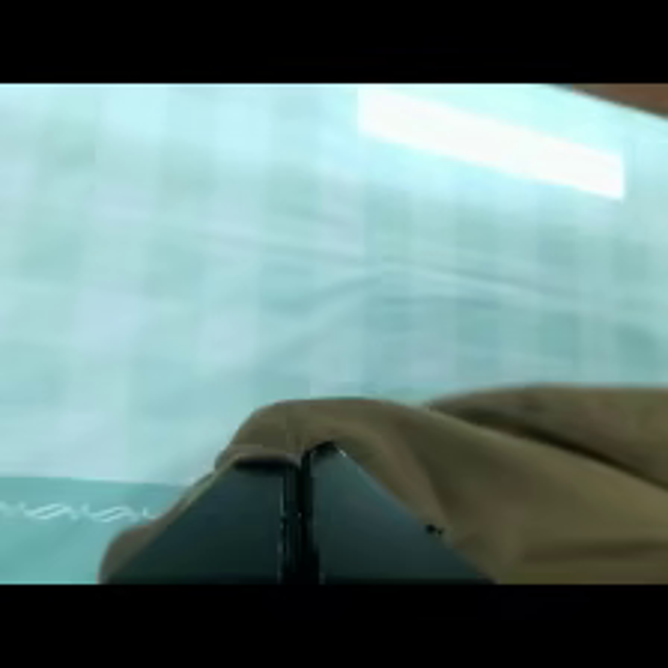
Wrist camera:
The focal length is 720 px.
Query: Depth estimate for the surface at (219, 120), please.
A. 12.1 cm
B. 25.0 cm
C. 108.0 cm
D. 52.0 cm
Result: D
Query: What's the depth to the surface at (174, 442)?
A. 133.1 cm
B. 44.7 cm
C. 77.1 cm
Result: B
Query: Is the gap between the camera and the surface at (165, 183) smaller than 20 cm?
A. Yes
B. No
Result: B
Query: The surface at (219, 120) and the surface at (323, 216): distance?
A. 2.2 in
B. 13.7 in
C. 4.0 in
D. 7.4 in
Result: C
